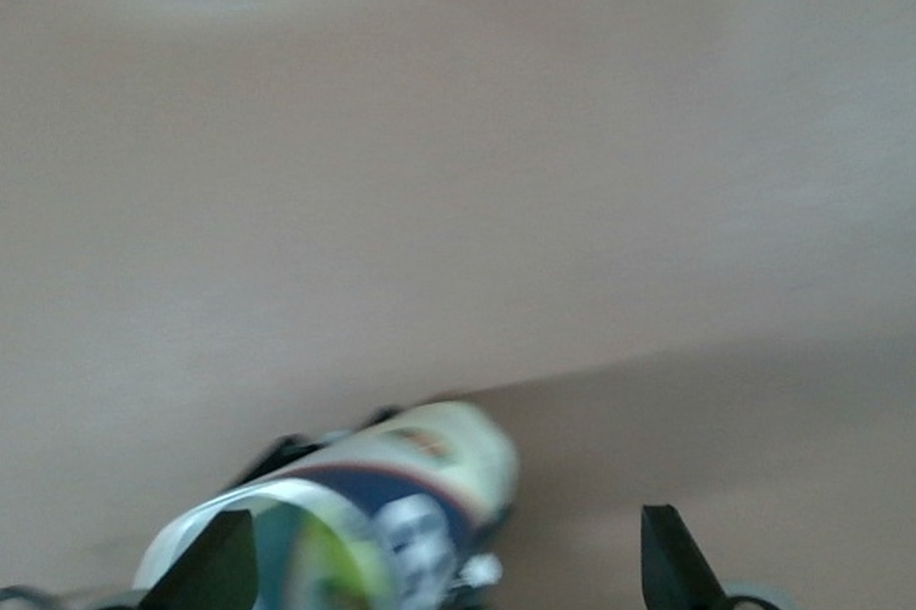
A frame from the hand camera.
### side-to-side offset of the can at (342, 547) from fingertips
Roughly 2.9 cm to the left for the can at (342, 547).

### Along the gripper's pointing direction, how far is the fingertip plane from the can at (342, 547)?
Looks like 1.0 cm.

